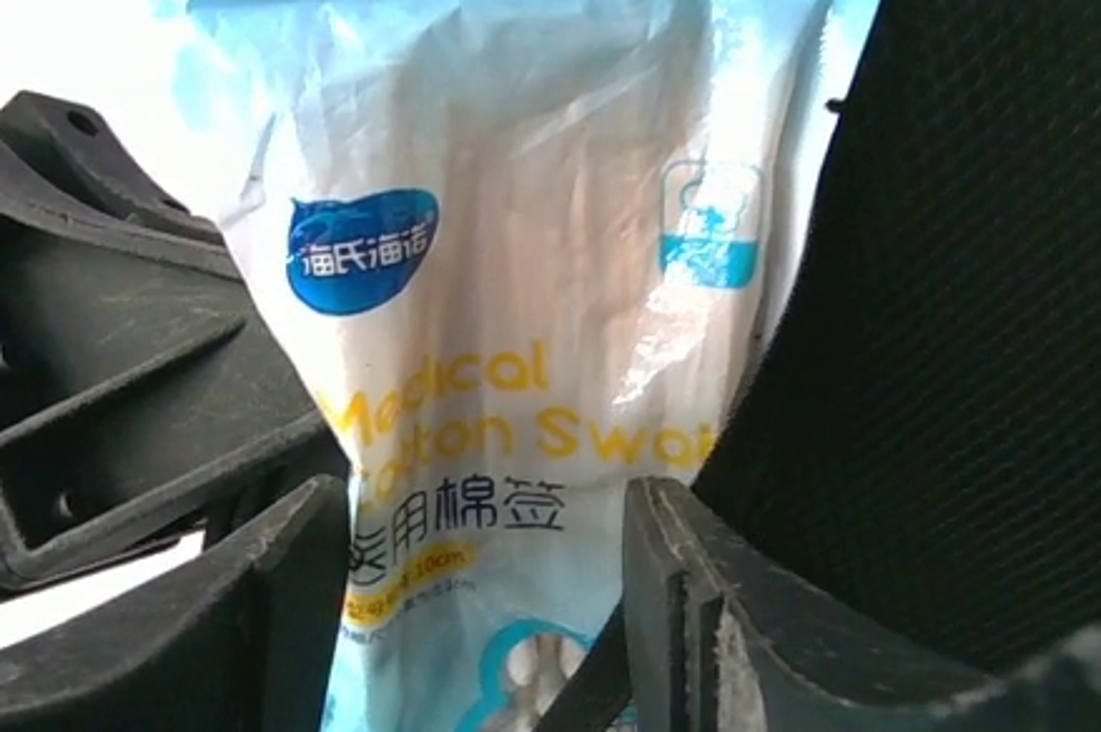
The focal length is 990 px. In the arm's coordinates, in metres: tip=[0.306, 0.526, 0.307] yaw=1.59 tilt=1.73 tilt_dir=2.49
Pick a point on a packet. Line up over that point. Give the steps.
Packet: at (505, 91)
Where the gripper would land: (484, 494)
Error right in the picture ≈ 0.057 m
Error up in the picture ≈ -0.008 m, after correcting for the viewing angle (in raw pixels, the point is above the landing spot)
Picture right, in the arm's axes = (cos(yaw), sin(yaw)) = (cos(1.59), sin(1.59)) = (-0.019, 1.000)
Picture up, in the arm's axes = (-sin(yaw), cos(yaw)) = (-1.000, -0.019)
Move = error right × picture right + error up × picture up = 0.057 × (-0.019, 1.000) + (-0.008) × (-1.000, -0.019) = (0.007, 0.057) m
Goal = tip + move = (0.306, 0.526) + (0.007, 0.057) = (0.313, 0.583) m
Distance to move = √(0.007² + 0.057²) = 0.057 m
Lined up already (within 0.02 m)? 0.057 ≥ 0.02, so no
